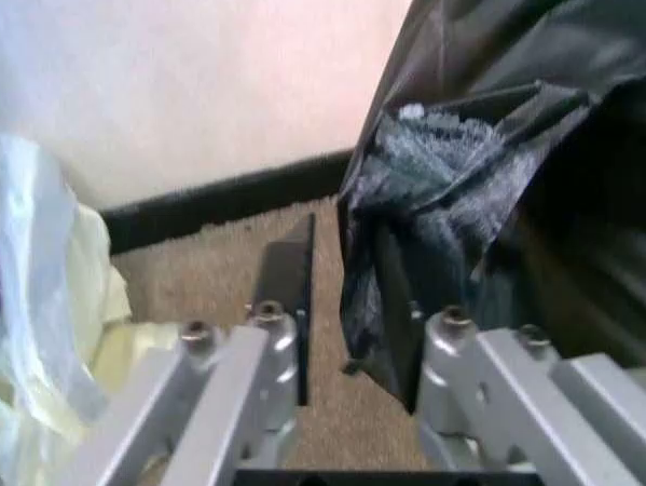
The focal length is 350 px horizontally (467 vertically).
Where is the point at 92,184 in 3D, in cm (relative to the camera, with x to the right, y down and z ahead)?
(-27.7, -5.3, 41.3)

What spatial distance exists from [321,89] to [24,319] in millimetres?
327

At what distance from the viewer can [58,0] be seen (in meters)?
0.314

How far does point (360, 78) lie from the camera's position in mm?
420

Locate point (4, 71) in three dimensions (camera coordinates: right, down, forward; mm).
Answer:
(-310, -125, 334)

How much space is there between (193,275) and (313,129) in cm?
20.2

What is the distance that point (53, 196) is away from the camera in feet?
1.060

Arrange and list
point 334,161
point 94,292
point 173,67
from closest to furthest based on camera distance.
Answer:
point 94,292
point 173,67
point 334,161

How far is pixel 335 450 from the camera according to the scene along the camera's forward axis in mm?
321

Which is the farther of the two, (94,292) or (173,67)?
(173,67)

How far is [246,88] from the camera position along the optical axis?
1.297 feet

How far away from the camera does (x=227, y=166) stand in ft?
1.452

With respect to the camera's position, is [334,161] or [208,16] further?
[334,161]

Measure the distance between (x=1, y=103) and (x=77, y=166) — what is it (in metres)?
0.077

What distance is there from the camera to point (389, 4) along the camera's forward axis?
15.07 inches

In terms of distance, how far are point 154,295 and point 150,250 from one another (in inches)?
2.40

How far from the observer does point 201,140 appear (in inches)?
16.37

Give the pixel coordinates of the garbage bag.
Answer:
(493,140)
